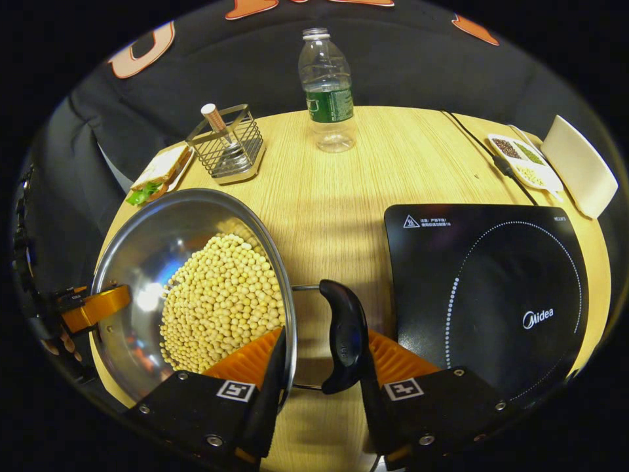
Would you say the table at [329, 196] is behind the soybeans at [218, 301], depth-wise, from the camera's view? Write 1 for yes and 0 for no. 1
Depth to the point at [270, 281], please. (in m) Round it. Looks like 0.16 meters.
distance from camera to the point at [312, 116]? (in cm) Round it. 22 centimeters from the camera.
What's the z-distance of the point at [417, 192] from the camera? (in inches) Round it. I'd say 8 inches.
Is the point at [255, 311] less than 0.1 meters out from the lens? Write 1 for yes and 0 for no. 0
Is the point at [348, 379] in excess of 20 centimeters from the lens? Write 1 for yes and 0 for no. 0
